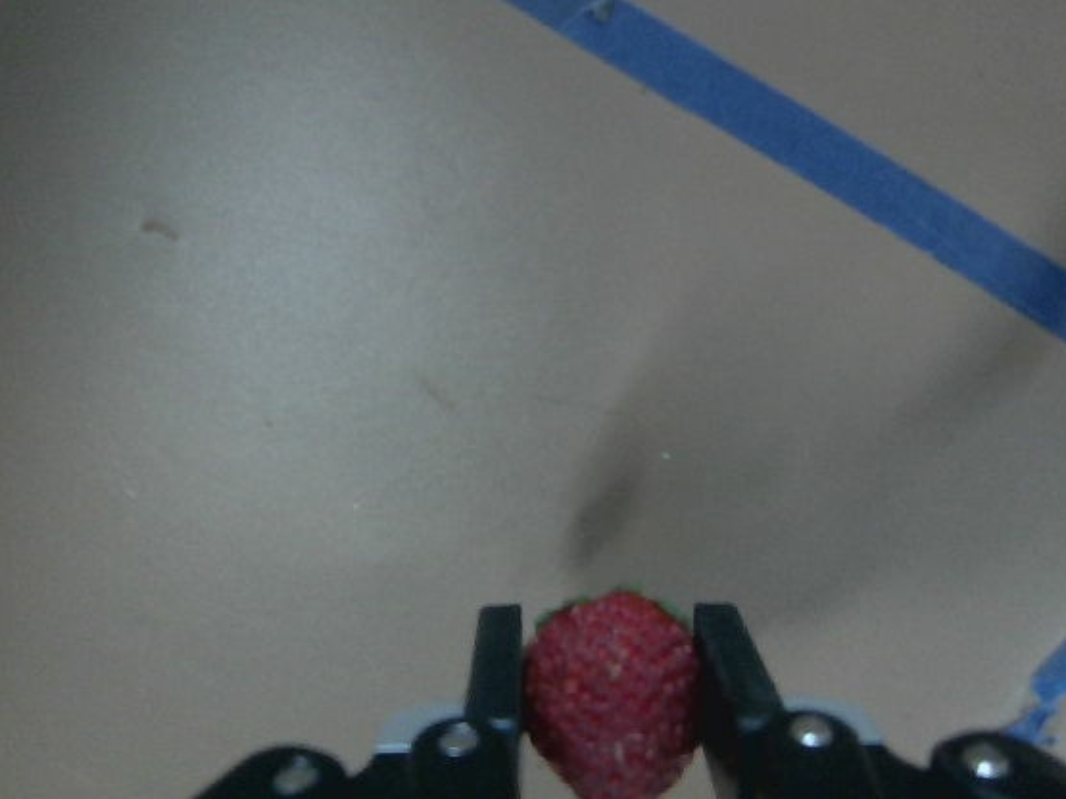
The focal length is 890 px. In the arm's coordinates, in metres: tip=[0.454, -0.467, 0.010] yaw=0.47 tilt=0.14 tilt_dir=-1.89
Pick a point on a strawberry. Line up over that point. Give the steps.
Strawberry: at (613, 702)
Spot straight below the gripper: (608, 662)
Error right in the image ≈ 0.001 m
Error up in the image ≈ 0.009 m (measured in the arm's xy plane; from this camera angle, the point appears below the landing spot)
Image right, in the arm's axes = (cos(yaw), sin(yaw)) = (cos(0.47), sin(0.47)) = (0.892, 0.453)
Image up, in the arm's axes = (-sin(yaw), cos(yaw)) = (-0.453, 0.892)
Move = error right · image right + error up · image up = 0.001 · (0.892, 0.453) + 0.009 · (-0.453, 0.892) = (-0.003, 0.008) m
New position = tip + move = (0.454, -0.467) + (-0.003, 0.008) = (0.451, -0.459) m
Distance to move = √((-0.003)² + 0.008²) = 0.009 m
Lined up before moving (within 0.02 m)? 0.009 < 0.02, so yes
